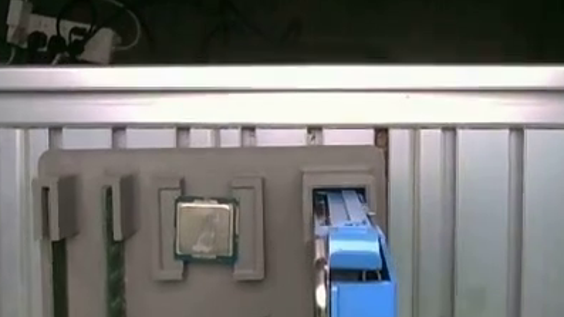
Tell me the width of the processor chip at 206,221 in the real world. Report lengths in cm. 3.4
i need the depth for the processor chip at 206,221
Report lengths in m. 0.321
